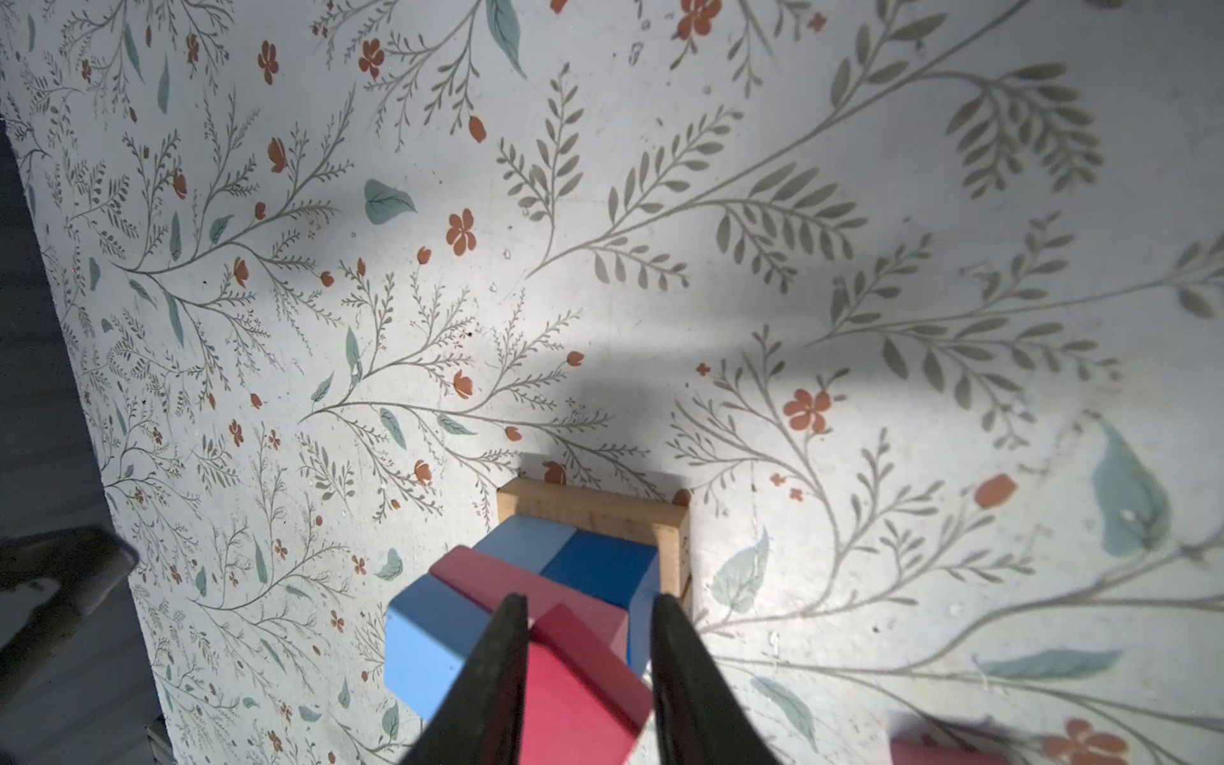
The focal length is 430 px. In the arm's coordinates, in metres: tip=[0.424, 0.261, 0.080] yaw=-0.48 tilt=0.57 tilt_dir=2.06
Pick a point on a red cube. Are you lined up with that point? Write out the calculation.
Red cube: pixel (582, 689)
Where the gripper would land: (667, 504)
Error right in the picture ≈ 0.002 m
Error up in the picture ≈ -0.011 m
Picture right, in the arm's axes = (cos(yaw), sin(yaw)) = (cos(-0.48), sin(-0.48)) = (0.887, -0.462)
Picture up, in the arm's axes = (-sin(yaw), cos(yaw)) = (0.462, 0.887)
Move = error right × picture right + error up × picture up = 0.002 × (0.887, -0.462) + (-0.011) × (0.462, 0.887) = (-0.003, -0.011) m
New position = tip + move = (0.424, 0.261) + (-0.003, -0.011) = (0.421, 0.250) m
Distance to move = √((-0.003)² + (-0.011)²) = 0.011 m
Lined up (within 0.02 m)? 0.011 < 0.02, so yes
